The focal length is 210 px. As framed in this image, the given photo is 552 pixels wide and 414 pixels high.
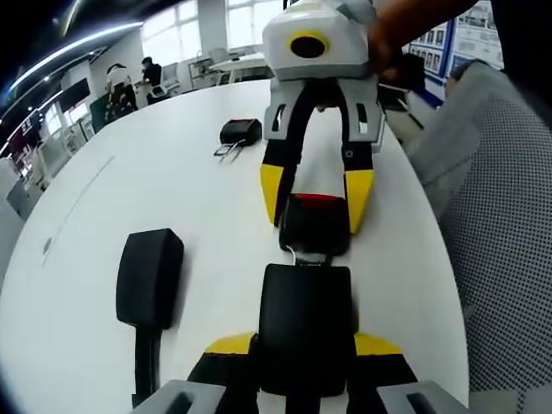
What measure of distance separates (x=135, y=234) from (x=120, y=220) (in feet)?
0.31

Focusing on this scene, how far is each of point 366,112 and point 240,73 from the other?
2166 millimetres

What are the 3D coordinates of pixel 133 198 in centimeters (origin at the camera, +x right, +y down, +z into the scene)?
(-17.9, -1.6, 22.2)

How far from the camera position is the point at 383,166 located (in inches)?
8.61

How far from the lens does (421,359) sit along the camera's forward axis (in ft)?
0.28

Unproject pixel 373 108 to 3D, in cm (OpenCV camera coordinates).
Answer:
(7.3, -7.9, 14.0)

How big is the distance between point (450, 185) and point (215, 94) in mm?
567

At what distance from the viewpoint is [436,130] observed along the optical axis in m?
0.20

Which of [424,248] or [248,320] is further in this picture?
[424,248]

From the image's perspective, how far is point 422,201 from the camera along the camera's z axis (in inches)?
7.00

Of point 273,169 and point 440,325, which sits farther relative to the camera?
point 273,169

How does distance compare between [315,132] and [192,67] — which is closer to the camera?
[315,132]

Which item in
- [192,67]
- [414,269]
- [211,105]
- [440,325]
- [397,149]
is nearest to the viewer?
[440,325]

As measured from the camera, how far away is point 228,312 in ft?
0.41

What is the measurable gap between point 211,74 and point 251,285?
4.25 m

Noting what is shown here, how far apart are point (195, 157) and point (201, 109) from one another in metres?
0.23

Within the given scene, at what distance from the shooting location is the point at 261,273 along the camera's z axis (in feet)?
0.47

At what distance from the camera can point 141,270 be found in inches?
4.74

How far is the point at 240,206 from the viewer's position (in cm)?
19.0

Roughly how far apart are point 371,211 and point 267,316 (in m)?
0.13

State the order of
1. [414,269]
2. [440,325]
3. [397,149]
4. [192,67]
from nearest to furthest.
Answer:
[440,325], [414,269], [397,149], [192,67]

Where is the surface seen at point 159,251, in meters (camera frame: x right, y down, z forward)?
(-0.083, 0.029, 0.131)

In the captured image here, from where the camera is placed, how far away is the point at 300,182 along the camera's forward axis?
20.6 centimetres
